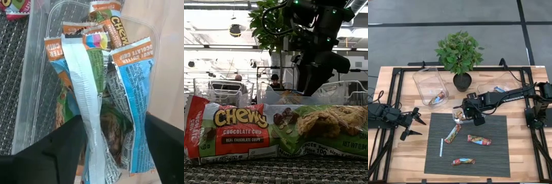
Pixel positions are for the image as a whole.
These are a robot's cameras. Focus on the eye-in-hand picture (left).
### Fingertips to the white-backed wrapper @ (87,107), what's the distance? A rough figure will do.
The gap is 22 millimetres.

